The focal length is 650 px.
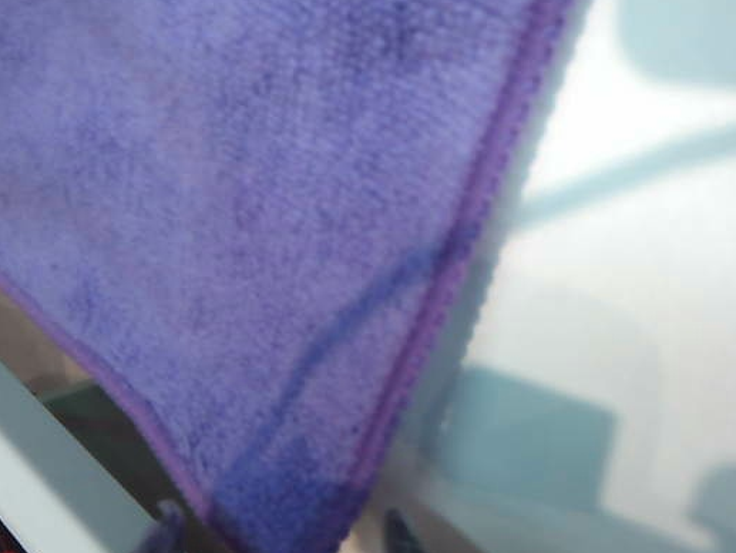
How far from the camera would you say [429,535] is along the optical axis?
0.114 m

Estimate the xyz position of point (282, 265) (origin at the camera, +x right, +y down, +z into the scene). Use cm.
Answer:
(-1.4, -0.2, 10.9)

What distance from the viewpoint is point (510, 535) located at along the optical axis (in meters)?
0.104

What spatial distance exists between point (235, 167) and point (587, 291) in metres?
0.060

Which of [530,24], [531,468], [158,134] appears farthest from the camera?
[158,134]

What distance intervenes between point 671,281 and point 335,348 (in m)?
0.051

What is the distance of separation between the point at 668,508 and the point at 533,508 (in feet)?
0.064

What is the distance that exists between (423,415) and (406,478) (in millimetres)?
14

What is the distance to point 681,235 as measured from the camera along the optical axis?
0.253 ft

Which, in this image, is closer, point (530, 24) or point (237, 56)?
point (530, 24)

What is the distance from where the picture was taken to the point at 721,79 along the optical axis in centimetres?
7.0

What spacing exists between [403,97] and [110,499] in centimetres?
19.5

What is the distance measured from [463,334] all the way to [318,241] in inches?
1.06

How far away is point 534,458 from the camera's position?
9.7 centimetres

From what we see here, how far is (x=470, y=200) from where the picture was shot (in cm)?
8.8

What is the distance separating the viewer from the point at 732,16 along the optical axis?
6.8 centimetres

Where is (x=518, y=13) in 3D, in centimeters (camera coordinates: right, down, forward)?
(1.8, -3.1, 7.8)

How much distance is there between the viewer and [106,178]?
13.2 cm

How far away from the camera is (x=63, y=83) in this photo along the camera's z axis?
0.135 meters

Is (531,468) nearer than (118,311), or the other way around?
(531,468)

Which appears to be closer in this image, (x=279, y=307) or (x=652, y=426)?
(x=652, y=426)

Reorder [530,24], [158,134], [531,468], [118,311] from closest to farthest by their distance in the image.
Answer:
[530,24] < [531,468] < [158,134] < [118,311]

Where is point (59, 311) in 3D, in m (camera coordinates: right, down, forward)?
(-0.074, 0.008, 0.154)
